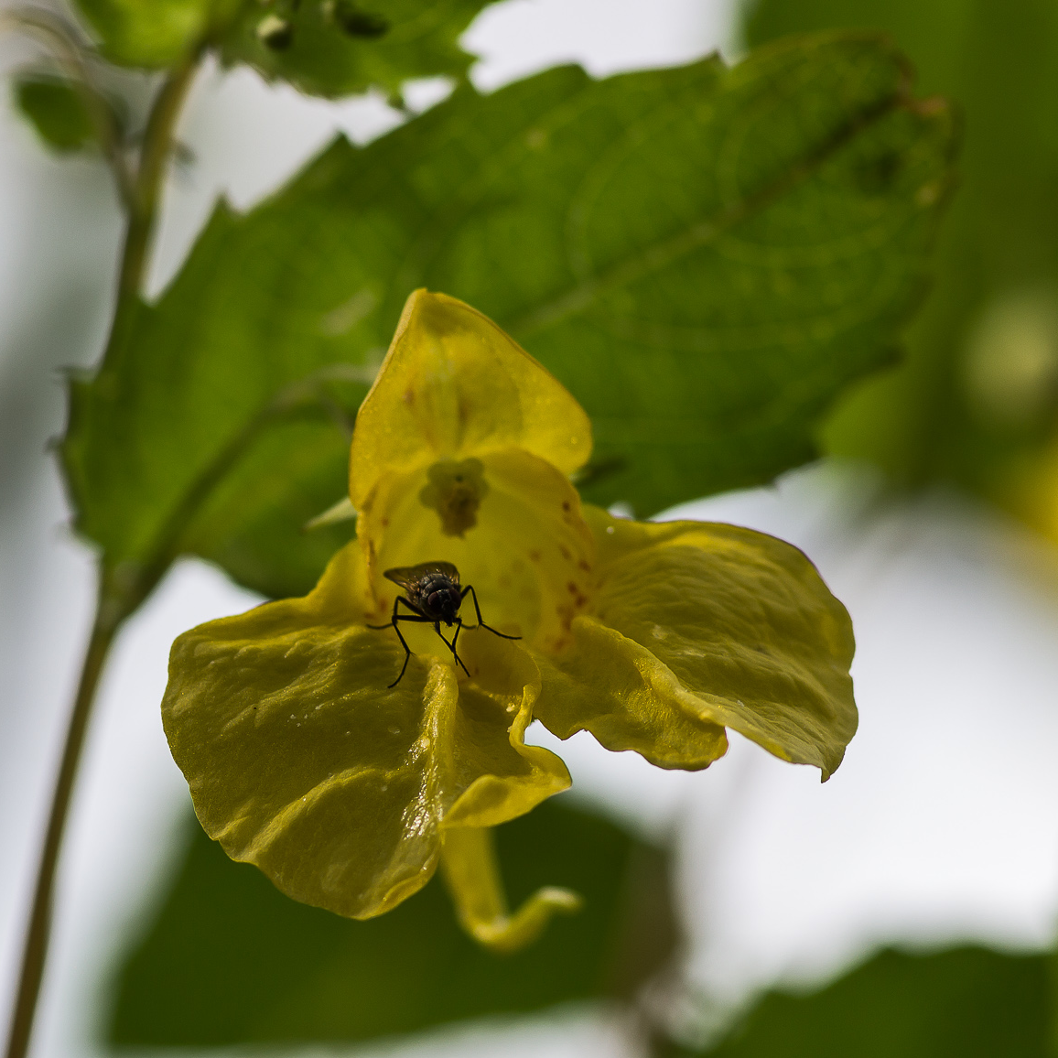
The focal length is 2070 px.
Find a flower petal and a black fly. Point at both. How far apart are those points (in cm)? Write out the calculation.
Flower petal: at (340, 747), depth ~ 8.3 cm
Black fly: at (432, 606), depth ~ 9.1 cm
Difference across the image ~ 0.7 cm
Depth difference = 9.1 - 8.3 = 0.8 cm
Distance = sqrt(difference across the image**2 + depth difference**2) = sqrt(0.7**2 + 0.8**2) = 1.1 cm
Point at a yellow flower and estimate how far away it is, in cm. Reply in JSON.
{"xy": [466, 715], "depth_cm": 8.6}
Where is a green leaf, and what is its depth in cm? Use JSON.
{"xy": [557, 247], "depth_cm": 10.3}
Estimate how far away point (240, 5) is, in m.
0.099
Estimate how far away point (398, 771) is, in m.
0.082
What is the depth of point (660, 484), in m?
0.105
